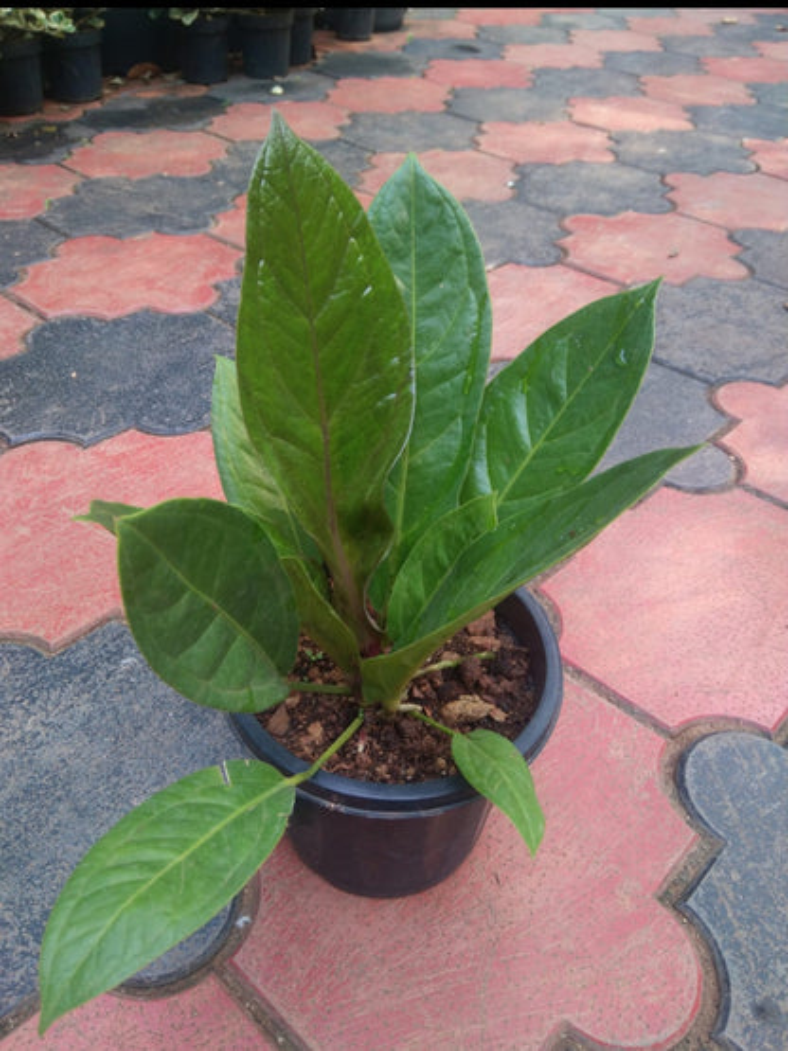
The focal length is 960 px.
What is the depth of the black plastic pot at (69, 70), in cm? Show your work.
Edges: (81, 29), (81, 103)
Actual size ≈ 19.4 cm
Size in pixels = 103 - 29 = 74 px
Distance from the camera = focal length × actual size / size in pixels = 960 × 19.4 / 74 = 251.7 cm
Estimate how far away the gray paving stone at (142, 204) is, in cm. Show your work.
Edges: (47, 209), (234, 200)
Actual size ≈ 38.8 cm
Size in pixels = √((234 - 47)² + (209 - 200)²) = 187 px
Distance from the camera = focal length × actual size / size in pixels = 960 × 38.8 / 187 = 199.2 cm
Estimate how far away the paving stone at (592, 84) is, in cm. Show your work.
Edges: (532, 88), (639, 84)
Actual size ≈ 33.4 cm
Size in pixels = √((639 - 532)² + (88 - 84)²) = 107 px
Distance from the camera = focal length × actual size / size in pixels = 960 × 33.4 / 107 = 299.7 cm
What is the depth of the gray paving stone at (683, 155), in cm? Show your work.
Edges: (613, 152), (749, 153)
Actual size ≈ 35.1 cm
Size in pixels = √((749 - 613)² + (153 - 152)²) = 136 px
Distance from the camera = focal length × actual size / size in pixels = 960 × 35.1 / 136 = 247.8 cm
